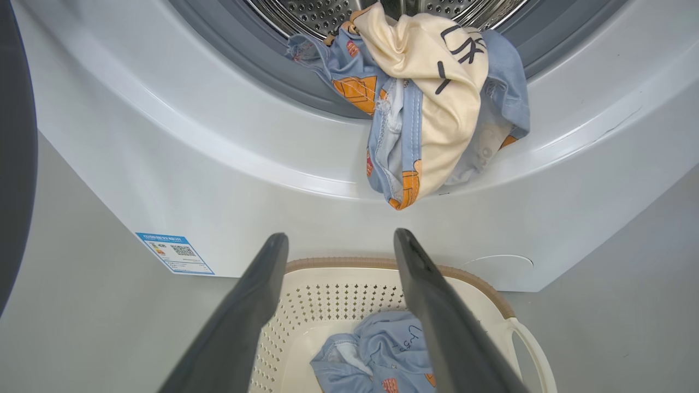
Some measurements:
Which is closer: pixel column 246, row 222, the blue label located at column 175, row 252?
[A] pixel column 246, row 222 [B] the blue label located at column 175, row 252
[A] pixel column 246, row 222
